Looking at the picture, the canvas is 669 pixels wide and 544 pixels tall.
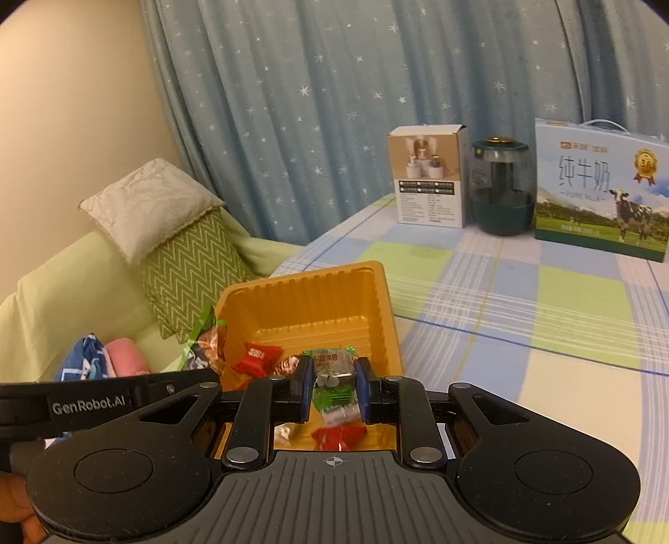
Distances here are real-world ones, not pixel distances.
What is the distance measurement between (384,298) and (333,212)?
0.749 m

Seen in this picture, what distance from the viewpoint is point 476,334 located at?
0.335m

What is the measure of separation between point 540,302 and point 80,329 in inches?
50.93

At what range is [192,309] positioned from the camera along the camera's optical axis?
1025mm

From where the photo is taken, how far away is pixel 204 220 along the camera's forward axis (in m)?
1.074

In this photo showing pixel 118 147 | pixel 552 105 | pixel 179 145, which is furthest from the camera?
pixel 179 145

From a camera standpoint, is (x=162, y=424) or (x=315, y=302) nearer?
(x=162, y=424)

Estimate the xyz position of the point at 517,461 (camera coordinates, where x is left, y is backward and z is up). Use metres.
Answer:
(-0.038, -0.049, -0.035)

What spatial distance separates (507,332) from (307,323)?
25.6cm

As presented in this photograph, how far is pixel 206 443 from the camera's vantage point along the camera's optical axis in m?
0.070

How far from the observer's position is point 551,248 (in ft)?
1.417

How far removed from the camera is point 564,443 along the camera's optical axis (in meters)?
0.051

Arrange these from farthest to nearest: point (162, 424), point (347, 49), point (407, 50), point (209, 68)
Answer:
point (209, 68) > point (347, 49) > point (407, 50) > point (162, 424)

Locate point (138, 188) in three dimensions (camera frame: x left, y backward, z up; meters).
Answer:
(0.728, -0.958, 0.381)

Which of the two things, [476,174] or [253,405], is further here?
[476,174]

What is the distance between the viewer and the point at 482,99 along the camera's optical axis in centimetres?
58.9

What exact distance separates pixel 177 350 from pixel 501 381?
102.0 cm

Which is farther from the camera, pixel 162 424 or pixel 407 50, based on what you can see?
pixel 407 50

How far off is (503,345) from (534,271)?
164 mm

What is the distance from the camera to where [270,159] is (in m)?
1.073

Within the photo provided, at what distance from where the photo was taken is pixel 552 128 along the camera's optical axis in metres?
0.349

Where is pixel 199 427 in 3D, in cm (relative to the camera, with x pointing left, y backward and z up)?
(3.4, -6.8, -3.4)

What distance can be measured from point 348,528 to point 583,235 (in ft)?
1.876
